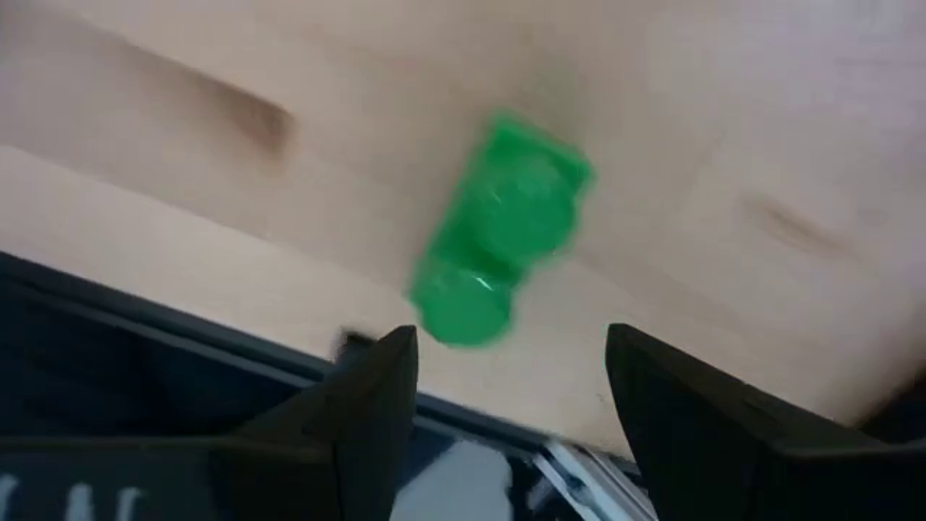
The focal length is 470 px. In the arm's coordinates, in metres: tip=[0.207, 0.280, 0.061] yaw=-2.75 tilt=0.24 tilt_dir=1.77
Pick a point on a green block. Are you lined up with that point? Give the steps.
Green block: at (512, 216)
Going straight down, the gripper lands at: (508, 278)
Gap right in the image ≈ -0.001 m
Gap up in the image ≈ 0.020 m
Image right, in the arm's axes = (cos(yaw), sin(yaw)) = (cos(-2.75), sin(-2.75)) = (-0.924, -0.382)
Image up, in the arm's axes = (-sin(yaw), cos(yaw)) = (0.382, -0.924)
Move = gap right * image right + gap up * image up = -0.001 * (-0.924, -0.382) + 0.020 * (0.382, -0.924) = (0.009, -0.018) m
New position = tip + move = (0.207, 0.280) + (0.009, -0.018) = (0.216, 0.262) m
Distance to move = sqrt(0.009^2 + (-0.018)^2) = 0.02012 m
Lined up (within 0.02 m)? 0.02012 >= 0.02, so no
